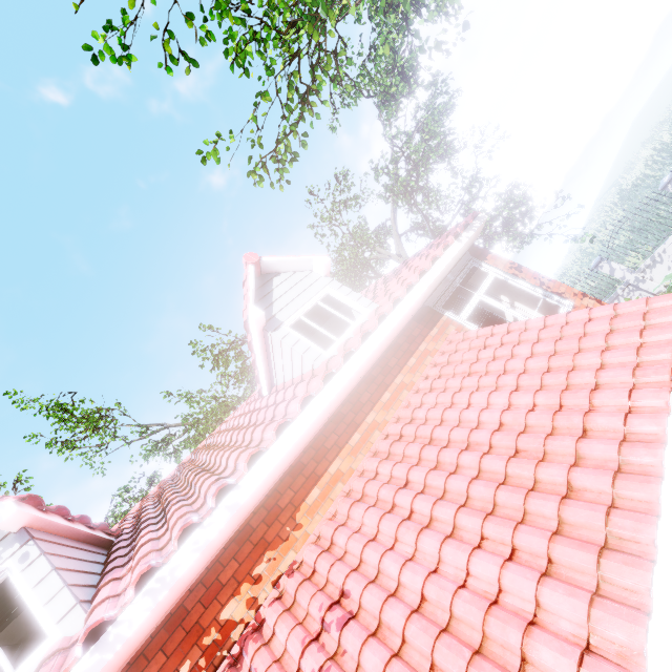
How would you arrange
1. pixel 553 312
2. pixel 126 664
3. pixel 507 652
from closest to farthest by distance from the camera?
pixel 507 652
pixel 126 664
pixel 553 312

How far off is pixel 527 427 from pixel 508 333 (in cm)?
213

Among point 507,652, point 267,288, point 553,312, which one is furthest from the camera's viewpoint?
point 553,312

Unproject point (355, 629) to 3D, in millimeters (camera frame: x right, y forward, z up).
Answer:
(171, 2949, -2576)

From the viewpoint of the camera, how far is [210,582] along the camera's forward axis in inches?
153

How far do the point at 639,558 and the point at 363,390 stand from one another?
12.3 feet

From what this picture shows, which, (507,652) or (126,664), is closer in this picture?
(507,652)

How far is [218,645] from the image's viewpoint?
140 inches

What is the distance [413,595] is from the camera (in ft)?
9.64

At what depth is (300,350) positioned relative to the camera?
19.6 feet

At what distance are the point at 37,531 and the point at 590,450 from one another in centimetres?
633

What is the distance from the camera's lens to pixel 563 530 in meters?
2.69

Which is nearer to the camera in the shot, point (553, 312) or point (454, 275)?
point (454, 275)

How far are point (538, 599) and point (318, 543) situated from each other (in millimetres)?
2509

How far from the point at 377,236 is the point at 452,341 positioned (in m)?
15.7

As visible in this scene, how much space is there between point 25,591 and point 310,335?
497 centimetres

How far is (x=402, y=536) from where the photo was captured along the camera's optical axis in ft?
11.3

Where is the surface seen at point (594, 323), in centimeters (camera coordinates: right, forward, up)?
(333, 432, 16)

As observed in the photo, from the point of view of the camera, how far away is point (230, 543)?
4.13 meters

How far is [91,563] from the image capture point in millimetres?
4793

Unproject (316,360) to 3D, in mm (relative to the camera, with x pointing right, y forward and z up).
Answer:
(-339, 5871, -431)

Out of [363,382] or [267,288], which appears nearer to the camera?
[363,382]

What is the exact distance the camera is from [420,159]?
10086 mm
